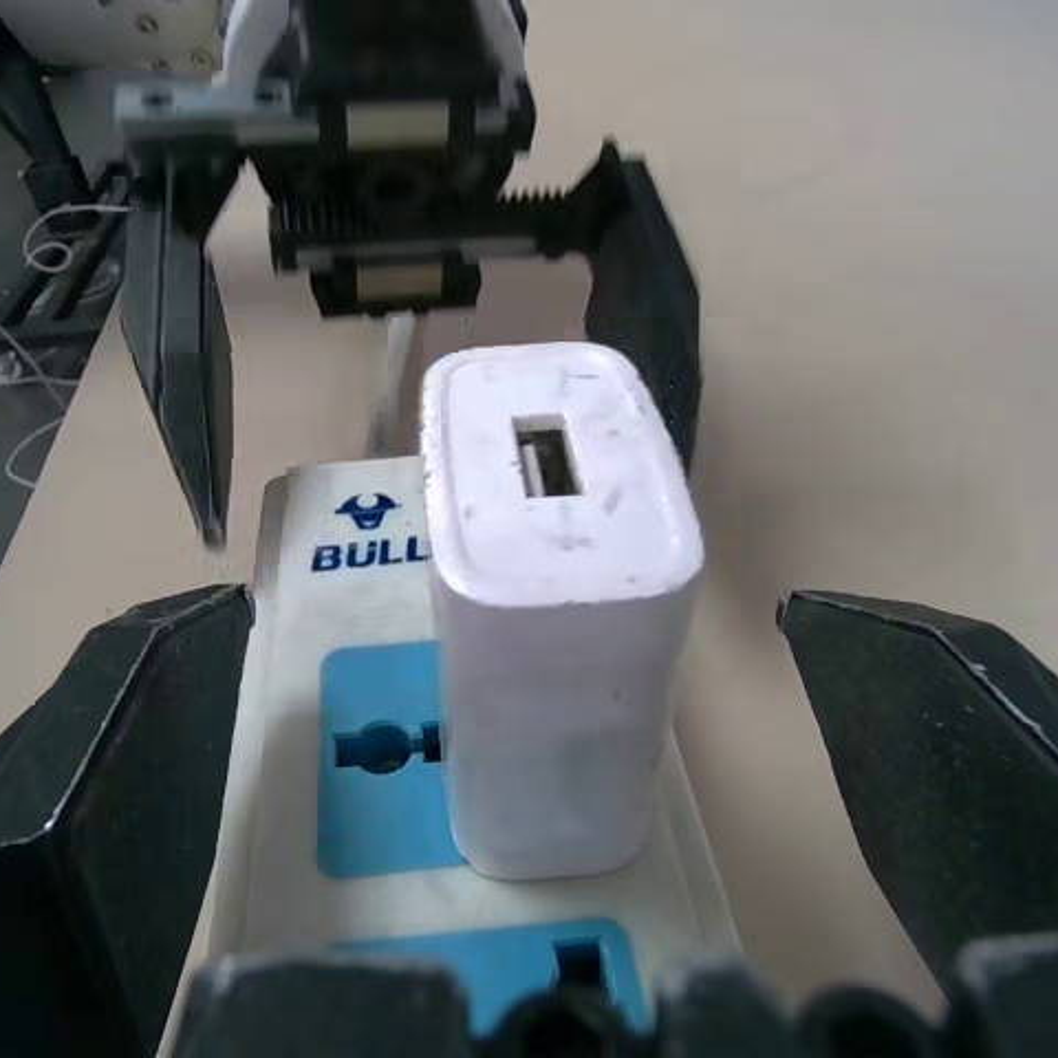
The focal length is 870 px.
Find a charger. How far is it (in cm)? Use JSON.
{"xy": [558, 598], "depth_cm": 7.2}
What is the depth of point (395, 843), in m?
0.098
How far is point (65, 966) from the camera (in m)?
0.062
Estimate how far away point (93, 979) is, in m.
0.063
